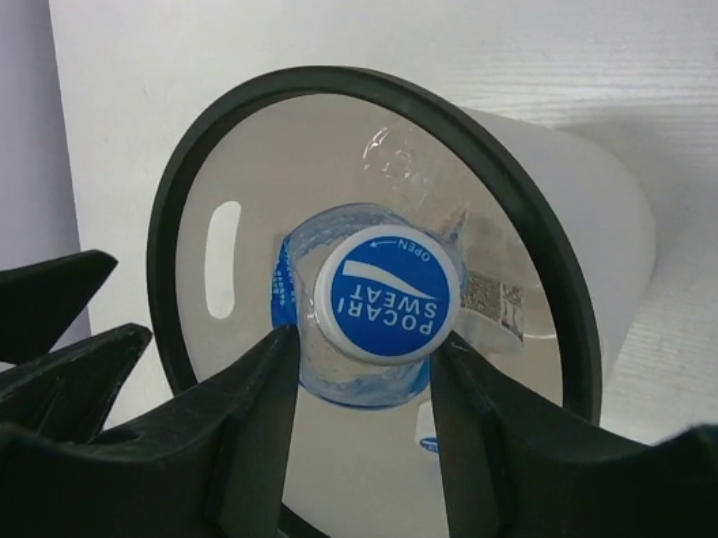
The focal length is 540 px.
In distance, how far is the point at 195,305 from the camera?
0.27m

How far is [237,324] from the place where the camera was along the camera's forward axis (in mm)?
269

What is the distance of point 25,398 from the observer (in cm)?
20.8

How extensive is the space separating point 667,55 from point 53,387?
14.55 inches

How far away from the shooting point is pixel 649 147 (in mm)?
332

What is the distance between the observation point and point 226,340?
271 mm

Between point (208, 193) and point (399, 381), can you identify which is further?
point (208, 193)

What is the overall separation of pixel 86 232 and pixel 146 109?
239 mm

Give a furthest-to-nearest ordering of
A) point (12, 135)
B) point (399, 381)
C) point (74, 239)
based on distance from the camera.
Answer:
point (74, 239) → point (12, 135) → point (399, 381)

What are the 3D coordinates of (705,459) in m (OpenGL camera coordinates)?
(0.022, -0.012, -0.032)

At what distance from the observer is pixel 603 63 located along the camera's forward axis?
33.8cm

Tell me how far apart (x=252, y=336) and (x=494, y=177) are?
15.6 cm

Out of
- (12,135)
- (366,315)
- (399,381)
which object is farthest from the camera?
(12,135)

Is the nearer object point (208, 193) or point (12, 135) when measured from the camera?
point (208, 193)

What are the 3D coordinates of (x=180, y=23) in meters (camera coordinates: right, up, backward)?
(-0.188, 0.258, -0.564)

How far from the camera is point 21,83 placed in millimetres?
722

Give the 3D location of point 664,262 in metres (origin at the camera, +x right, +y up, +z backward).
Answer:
(0.198, 0.004, -0.340)

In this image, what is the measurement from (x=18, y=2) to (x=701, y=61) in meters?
0.79

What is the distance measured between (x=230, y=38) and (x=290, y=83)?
15.53 inches

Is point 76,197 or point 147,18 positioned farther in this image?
point 76,197

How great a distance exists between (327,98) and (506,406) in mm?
139

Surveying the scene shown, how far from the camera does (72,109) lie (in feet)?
2.37

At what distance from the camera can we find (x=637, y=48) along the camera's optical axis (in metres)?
0.33
